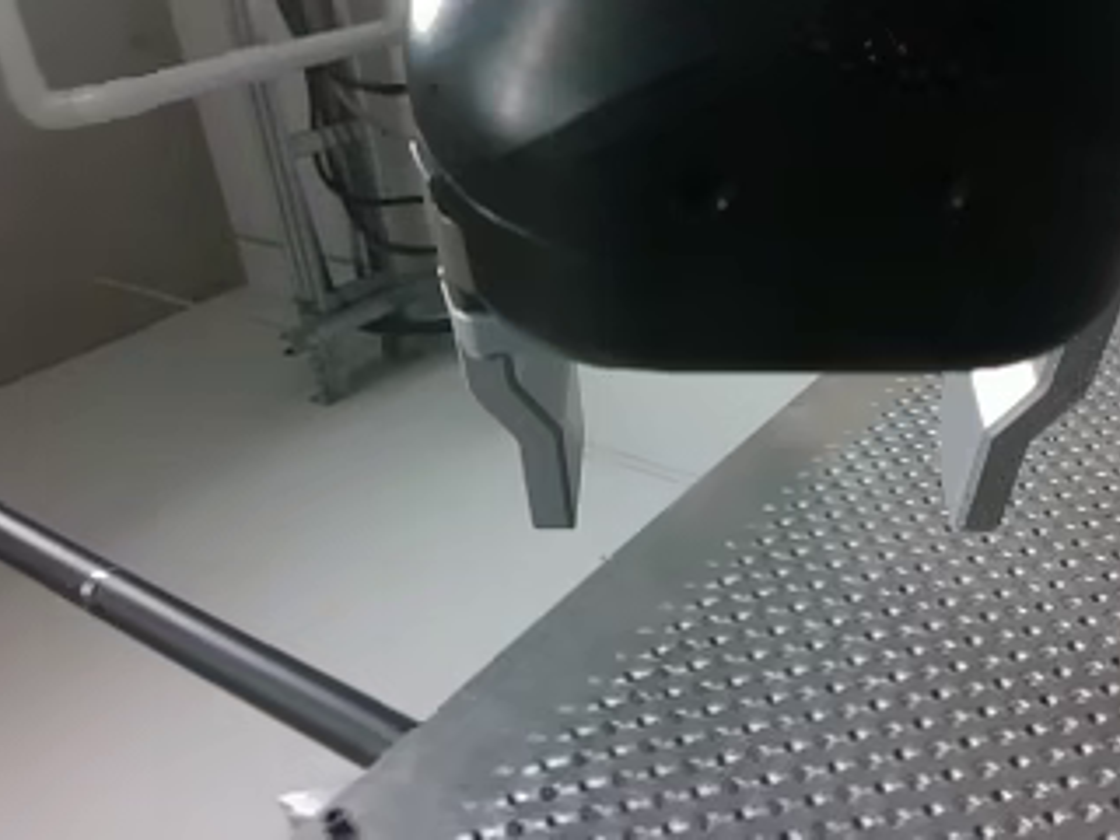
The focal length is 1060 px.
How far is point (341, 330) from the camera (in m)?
2.23
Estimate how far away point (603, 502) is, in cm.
186.0
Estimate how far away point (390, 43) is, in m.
2.07
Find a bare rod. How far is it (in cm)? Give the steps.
Pixel: (159, 614)
Edges: (149, 646), (175, 597)
Apparent span = √((175 - 149)² + (646 - 597)²) = 55 px
Actual span ≈ 2.8 cm
Distance from the camera = focal length × actual span / apparent span = 1060 × 2.8 / 55 = 54.0 cm
